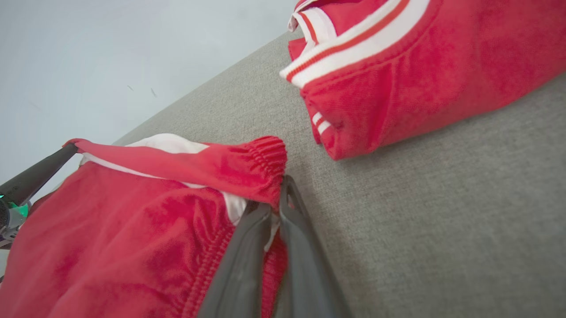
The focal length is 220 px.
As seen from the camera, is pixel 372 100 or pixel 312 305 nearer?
pixel 312 305

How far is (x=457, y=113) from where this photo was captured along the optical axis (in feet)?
0.266

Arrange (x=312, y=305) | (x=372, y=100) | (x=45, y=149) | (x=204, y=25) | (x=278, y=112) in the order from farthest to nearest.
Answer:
1. (x=45, y=149)
2. (x=204, y=25)
3. (x=278, y=112)
4. (x=372, y=100)
5. (x=312, y=305)

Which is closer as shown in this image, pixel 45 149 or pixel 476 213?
pixel 476 213

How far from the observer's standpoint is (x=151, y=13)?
0.366 m

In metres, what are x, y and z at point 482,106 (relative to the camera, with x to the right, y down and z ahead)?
(0.076, -0.027, 0.080)

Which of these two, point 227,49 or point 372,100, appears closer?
point 372,100

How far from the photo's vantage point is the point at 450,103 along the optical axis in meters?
0.077

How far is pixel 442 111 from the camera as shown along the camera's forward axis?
0.258ft

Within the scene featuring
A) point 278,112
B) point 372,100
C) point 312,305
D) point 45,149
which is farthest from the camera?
point 45,149

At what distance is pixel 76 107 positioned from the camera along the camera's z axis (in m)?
0.487

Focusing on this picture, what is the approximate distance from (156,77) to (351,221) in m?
0.515

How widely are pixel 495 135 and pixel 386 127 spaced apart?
0.140 feet

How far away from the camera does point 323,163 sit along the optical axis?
11.5 centimetres

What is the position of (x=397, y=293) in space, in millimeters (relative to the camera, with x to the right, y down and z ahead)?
(38, 39, 71)

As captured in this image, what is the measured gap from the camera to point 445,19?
8.1 centimetres

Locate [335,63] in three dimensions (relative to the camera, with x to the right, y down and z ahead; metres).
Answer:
(0.020, -0.042, 0.081)

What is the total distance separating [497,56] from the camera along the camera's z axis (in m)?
0.073

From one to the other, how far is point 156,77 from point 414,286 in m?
0.544

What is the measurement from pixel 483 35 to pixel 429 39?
0.058 ft

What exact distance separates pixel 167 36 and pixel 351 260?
0.490 meters

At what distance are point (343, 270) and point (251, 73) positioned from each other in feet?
0.745

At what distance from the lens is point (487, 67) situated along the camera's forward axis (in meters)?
0.073
